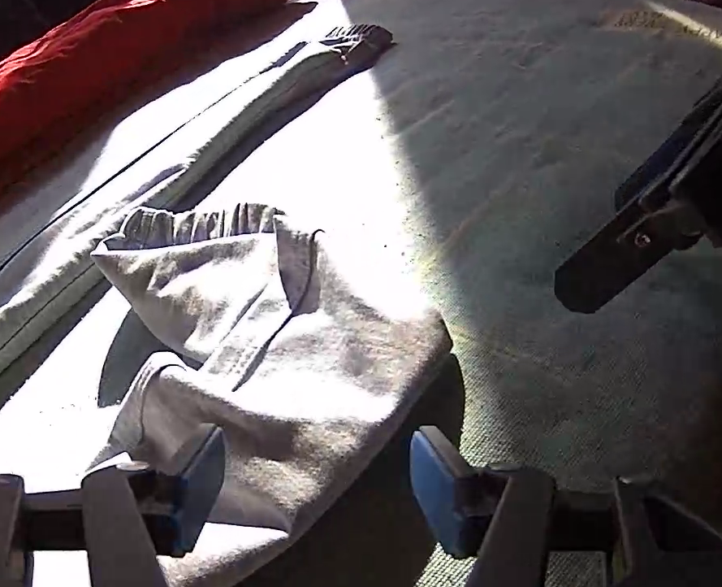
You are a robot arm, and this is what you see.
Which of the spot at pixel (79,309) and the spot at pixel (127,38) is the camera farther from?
The spot at pixel (127,38).
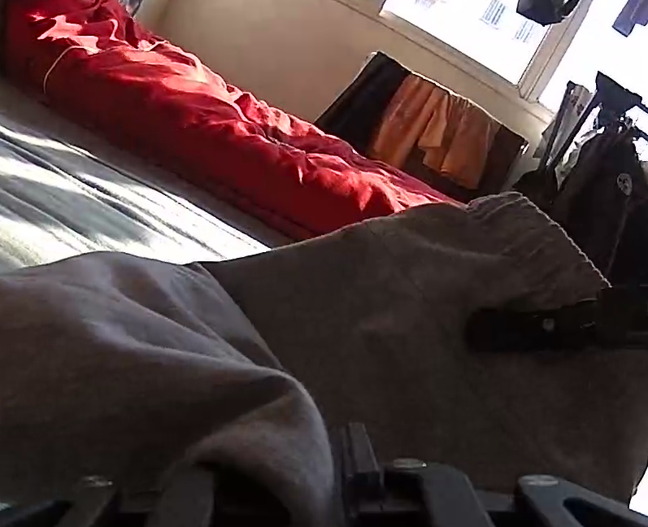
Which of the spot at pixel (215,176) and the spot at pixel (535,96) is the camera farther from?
The spot at pixel (535,96).
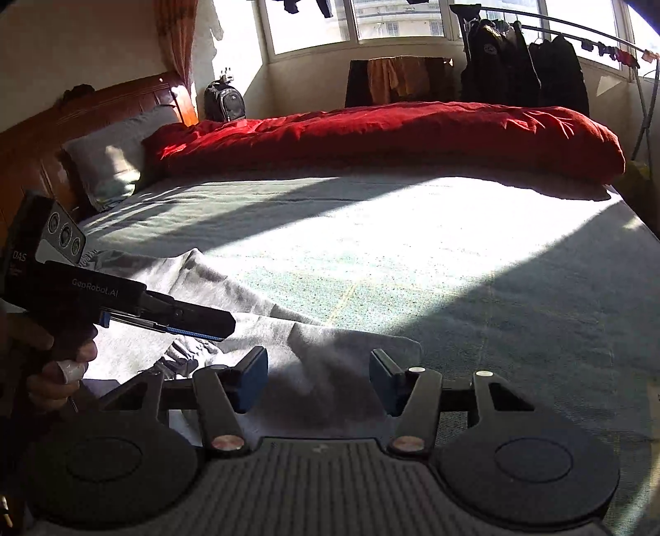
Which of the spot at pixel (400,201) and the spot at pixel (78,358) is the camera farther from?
The spot at pixel (400,201).
